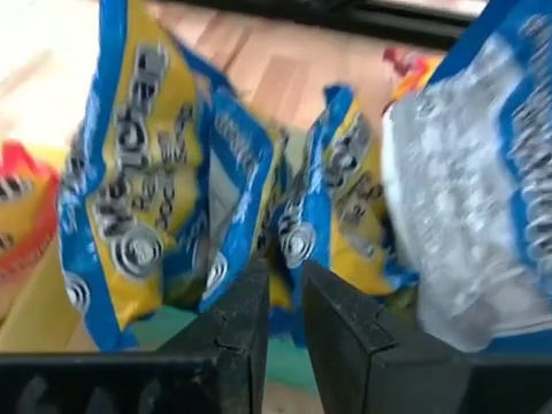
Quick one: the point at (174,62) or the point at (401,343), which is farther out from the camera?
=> point at (174,62)
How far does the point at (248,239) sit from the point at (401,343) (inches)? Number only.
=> 3.0
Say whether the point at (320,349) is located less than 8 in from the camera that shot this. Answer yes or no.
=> yes
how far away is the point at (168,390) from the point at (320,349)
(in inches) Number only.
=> 2.2
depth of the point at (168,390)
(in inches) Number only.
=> 1.4
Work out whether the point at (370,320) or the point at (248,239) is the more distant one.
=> point at (248,239)
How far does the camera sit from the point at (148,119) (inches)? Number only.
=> 5.4
